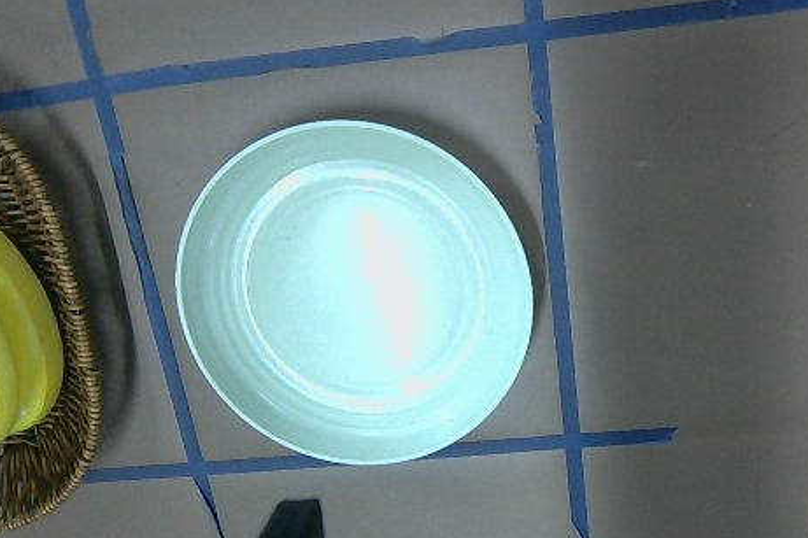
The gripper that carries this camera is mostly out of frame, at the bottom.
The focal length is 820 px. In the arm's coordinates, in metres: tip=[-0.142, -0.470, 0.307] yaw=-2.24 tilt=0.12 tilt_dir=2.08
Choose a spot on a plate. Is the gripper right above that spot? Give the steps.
Plate: at (353, 279)
Where the gripper would land: (567, 214)
Gap right in the image ≈ -0.120 m
Gap up in the image ≈ -0.035 m
Image right, in the arm's axes = (cos(yaw), sin(yaw)) = (cos(-2.24), sin(-2.24)) = (-0.620, -0.784)
Image up, in the arm's axes = (-sin(yaw), cos(yaw)) = (0.784, -0.620)
Move = gap right × image right + gap up × image up = -0.120 × (-0.620, -0.784) + (-0.035) × (0.784, -0.620) = (0.047, 0.116) m
Target = tip + move = (-0.142, -0.470) + (0.047, 0.116) = (-0.095, -0.354) m
Length of the move = √(0.047² + 0.116²) = 0.125 m
Lined up (within 0.02 m)? 0.125 ≥ 0.02, so no
